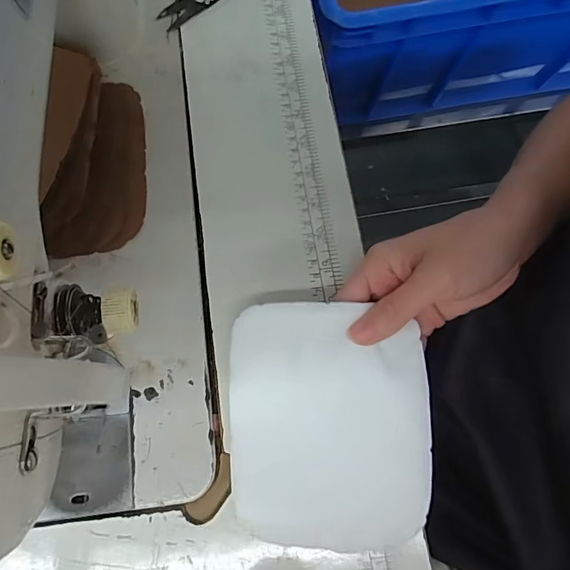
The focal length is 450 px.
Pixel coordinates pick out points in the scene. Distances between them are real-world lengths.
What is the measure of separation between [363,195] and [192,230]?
2.991 feet

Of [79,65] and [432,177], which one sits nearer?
[79,65]

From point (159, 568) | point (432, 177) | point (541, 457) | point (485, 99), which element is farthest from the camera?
point (432, 177)

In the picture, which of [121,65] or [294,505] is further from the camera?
[121,65]

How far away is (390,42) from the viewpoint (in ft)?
1.533

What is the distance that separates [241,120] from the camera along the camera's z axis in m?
0.331

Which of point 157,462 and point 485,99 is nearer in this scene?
point 157,462

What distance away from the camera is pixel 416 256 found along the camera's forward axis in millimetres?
258

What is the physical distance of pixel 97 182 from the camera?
289 mm

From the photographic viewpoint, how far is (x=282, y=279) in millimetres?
313

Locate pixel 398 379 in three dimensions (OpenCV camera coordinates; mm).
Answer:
(64, 53, 271)

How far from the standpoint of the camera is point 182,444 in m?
0.288

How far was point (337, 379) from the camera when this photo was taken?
0.884 feet

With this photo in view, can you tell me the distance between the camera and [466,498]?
418mm

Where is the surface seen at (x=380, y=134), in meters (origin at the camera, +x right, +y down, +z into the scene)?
(0.135, -0.215, 0.632)

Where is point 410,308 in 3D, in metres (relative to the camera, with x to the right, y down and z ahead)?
(0.068, 0.012, 0.254)

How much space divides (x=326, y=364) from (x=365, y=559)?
0.115 meters

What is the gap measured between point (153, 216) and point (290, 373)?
151 mm

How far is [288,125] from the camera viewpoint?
1.108ft

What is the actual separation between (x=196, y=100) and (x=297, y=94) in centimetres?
8.0

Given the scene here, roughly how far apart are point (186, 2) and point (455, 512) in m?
0.494

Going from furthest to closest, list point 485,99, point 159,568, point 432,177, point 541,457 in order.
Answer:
point 432,177 → point 485,99 → point 541,457 → point 159,568

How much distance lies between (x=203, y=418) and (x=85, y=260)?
0.137m
